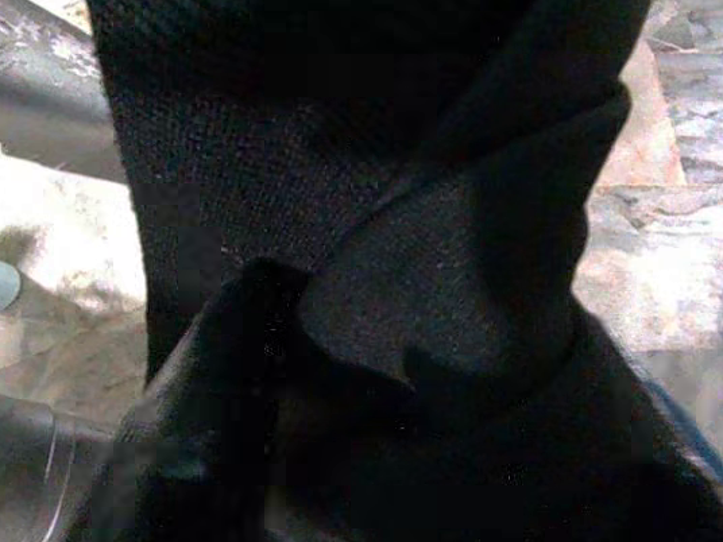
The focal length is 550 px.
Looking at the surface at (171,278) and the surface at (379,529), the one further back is the surface at (171,278).
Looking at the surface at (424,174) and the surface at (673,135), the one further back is the surface at (673,135).
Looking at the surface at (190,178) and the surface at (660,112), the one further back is the surface at (660,112).
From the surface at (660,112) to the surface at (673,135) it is 5.0 cm.
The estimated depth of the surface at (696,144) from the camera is 97.0 cm.
